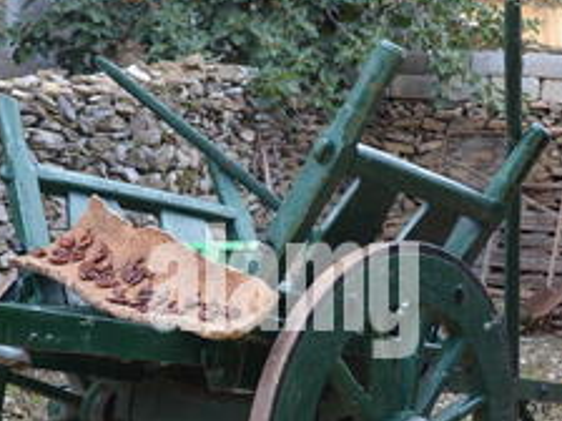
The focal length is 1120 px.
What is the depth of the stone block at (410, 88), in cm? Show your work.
Opposite edges: (389, 88), (437, 90)
True size ≈ 37.1 cm
Size in pixels = √((437 − 389)² + (90 − 88)²) = 48 px
Distance = focal length × true size ÷ size in pixels = 1120 × 37.1 ÷ 48 = 865.7 cm
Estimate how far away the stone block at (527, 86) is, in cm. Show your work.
Opposite edges: (491, 85), (540, 86)
True size ≈ 37.8 cm
Size in pixels = √((540 − 491)² + (86 − 85)²) = 49 px
Distance = focal length × true size ÷ size in pixels = 1120 × 37.8 ÷ 49 = 864.0 cm
